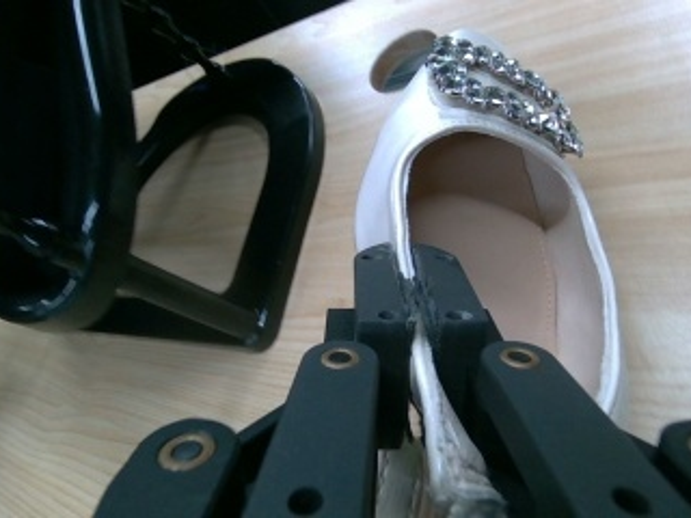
### Which would the camera see as farther away: the spot at pixel (x=242, y=126) or the spot at pixel (x=9, y=59)?
The spot at pixel (x=242, y=126)

### Work out whether the spot at pixel (x=322, y=374) or the spot at pixel (x=167, y=335) is the more distant one.
The spot at pixel (x=167, y=335)

### What distance is the spot at pixel (x=178, y=380) from the camera at?
294 mm

### Range to the spot at pixel (x=443, y=298)?
86 mm

